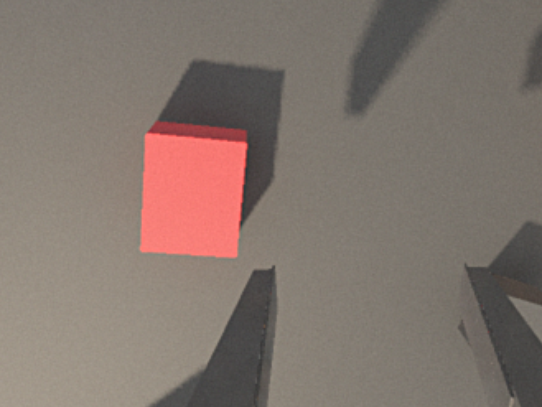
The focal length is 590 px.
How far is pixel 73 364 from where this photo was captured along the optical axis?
206mm

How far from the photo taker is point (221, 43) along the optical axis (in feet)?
0.57

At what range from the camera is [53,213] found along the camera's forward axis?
7.43 inches

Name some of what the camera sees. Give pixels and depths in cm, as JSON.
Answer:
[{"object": "block", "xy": [193, 188], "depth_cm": 16.9}]

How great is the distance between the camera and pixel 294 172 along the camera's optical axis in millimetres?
188

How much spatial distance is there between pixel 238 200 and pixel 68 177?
55 mm

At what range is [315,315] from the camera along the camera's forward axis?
0.669ft

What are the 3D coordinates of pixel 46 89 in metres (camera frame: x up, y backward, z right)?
(0.033, -0.177, -0.065)

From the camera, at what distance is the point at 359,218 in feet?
0.64

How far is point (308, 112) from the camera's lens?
18.2cm

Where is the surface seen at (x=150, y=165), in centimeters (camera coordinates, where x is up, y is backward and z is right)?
(1.1, -16.6, -3.3)

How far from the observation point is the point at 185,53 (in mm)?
175
